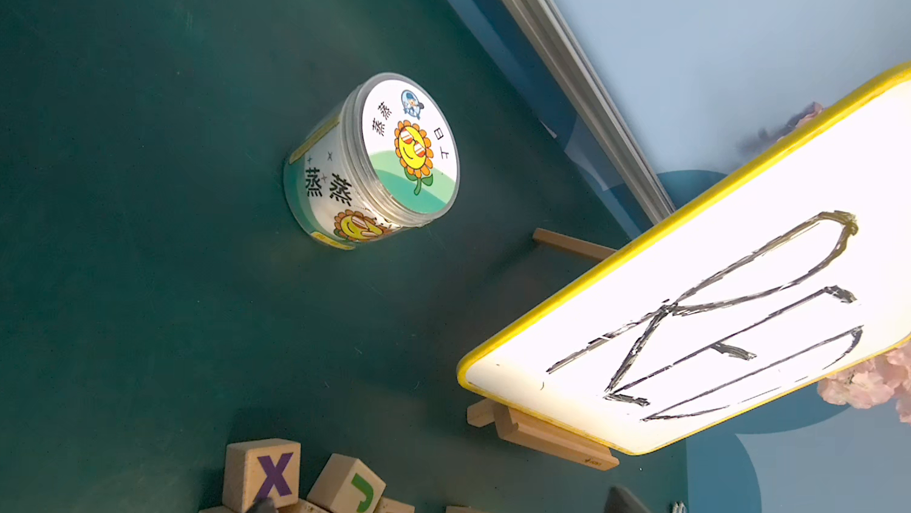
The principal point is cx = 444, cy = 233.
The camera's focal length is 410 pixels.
<question>Relative to the gripper's fingertips, what are the x, y and z of the round labelled jar? Camera axes x right, y down, z forward; units inches.</question>
<answer>(-1.4, -3.8, 4.7)</answer>
